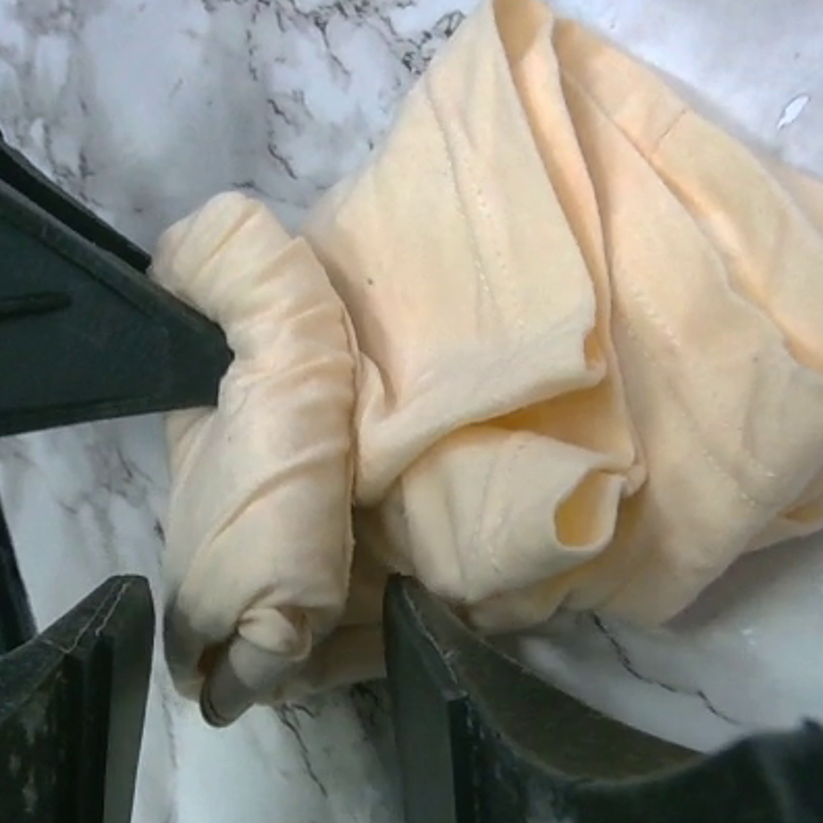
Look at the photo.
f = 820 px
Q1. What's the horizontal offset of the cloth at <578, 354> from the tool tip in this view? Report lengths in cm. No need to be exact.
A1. right 4 centimeters

